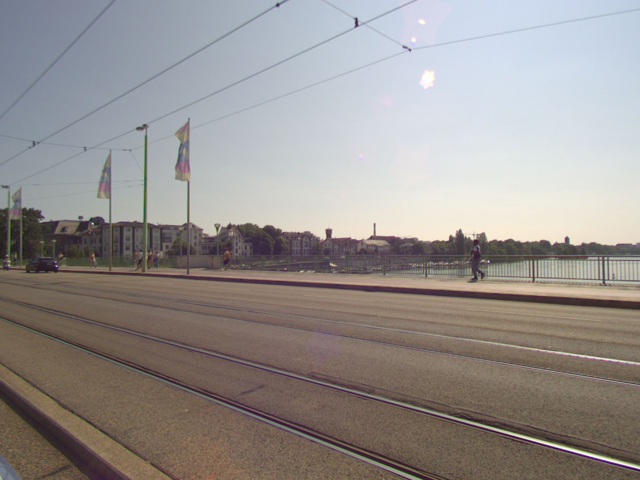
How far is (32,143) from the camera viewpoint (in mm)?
14742

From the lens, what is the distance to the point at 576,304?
12324mm

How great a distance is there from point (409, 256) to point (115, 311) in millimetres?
15063

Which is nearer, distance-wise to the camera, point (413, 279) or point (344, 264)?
point (413, 279)

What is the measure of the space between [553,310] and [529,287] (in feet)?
14.9

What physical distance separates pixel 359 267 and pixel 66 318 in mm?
16617

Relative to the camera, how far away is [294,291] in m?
17.3

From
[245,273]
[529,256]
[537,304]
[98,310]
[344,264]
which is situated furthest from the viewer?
[245,273]

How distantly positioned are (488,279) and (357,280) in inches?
231

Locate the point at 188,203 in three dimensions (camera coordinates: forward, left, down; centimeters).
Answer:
(2752, 853, -230)

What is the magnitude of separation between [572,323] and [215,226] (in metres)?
27.6

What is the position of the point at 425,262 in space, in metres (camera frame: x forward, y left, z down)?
(21.21, -5.26, 1.08)

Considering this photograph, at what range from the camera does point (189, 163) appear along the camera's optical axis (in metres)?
27.4

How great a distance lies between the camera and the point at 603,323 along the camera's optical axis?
8.56 m

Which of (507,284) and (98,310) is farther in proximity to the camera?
(507,284)

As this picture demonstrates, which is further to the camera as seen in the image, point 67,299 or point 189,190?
point 189,190

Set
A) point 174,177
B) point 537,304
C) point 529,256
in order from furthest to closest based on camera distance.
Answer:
point 174,177 → point 529,256 → point 537,304

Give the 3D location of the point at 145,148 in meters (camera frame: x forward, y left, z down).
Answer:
(31.63, 13.04, -6.69)

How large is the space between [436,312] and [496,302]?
11.0ft

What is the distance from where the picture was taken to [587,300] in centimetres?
1216

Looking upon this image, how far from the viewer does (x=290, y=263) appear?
27.6m

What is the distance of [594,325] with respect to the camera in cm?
853

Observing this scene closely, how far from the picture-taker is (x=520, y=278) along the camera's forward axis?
18.3 m
